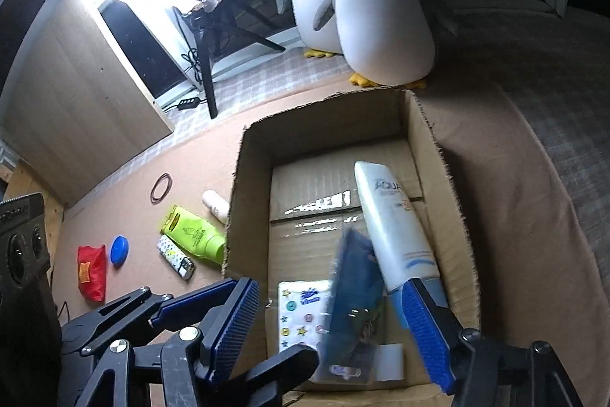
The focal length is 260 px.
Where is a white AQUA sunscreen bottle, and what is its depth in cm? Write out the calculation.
Pixel: (404, 253)
Edge pixels: (373, 247), (423, 230)
Size in pixels = sqrt((423 - 373)^2 + (247 - 230)^2) = 53 px
Physical size ≈ 4.2 cm
Distance from the camera = focal length * physical size / size in pixels = 260 * 4.2 / 53 = 20.6 cm
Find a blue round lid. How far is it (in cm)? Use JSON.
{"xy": [119, 249], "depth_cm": 33.3}
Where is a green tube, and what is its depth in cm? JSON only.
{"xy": [192, 232], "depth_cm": 29.0}
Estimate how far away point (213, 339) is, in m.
0.074
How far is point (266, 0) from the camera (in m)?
0.369
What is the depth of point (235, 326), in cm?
8.9
